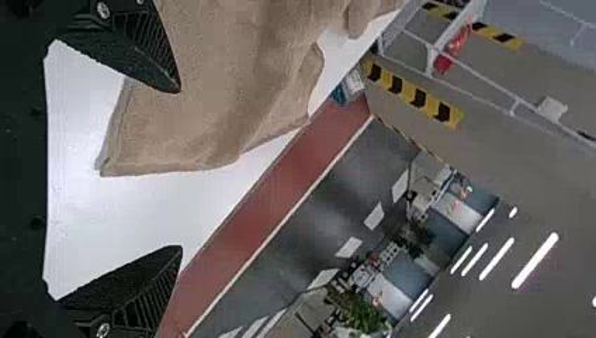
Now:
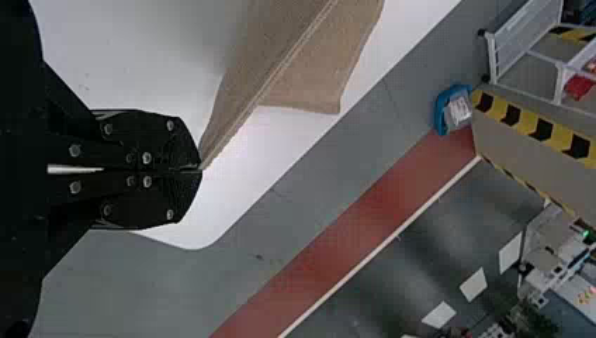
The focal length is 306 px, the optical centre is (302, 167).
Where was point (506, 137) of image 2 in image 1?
[393, 103]
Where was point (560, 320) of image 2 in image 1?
[435, 228]
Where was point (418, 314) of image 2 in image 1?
[333, 251]
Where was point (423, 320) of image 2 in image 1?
[337, 254]
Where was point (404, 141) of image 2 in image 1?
hidden
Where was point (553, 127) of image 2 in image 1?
[426, 97]
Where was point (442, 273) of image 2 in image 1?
[349, 215]
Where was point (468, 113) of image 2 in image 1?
[362, 84]
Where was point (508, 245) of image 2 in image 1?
[398, 181]
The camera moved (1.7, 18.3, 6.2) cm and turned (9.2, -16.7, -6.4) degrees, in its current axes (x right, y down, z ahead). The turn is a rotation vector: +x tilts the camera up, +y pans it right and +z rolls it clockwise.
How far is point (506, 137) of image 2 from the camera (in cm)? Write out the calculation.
Match in image 1: (393, 103)
Lens distortion: small
Without the rotation = (393, 103) rotated by (-9.2, 16.7, 6.4) degrees = (505, 165)
Shift in y = 165 - 137 = 28 px
Pixels from centre = 165 - 167 = -2 px
Depth = (focal length · move down - pixels from centre · move ahead) / shift = (306 · 18.3 - (-2) · 6.2) / 28 = (5599.8 - (-12.4)) / 28 = 5612.2 / 28 = 200.4 cm
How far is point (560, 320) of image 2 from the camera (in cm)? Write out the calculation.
Match in image 1: (435, 228)
Lens distortion: small
Without the rotation = (435, 228) rotated by (-9.2, 16.7, 6.4) degrees = (559, 325)
Shift in y = 325 - 320 = 5 px, too small to triangulate
Depth by eye ≈ 899.4 cm
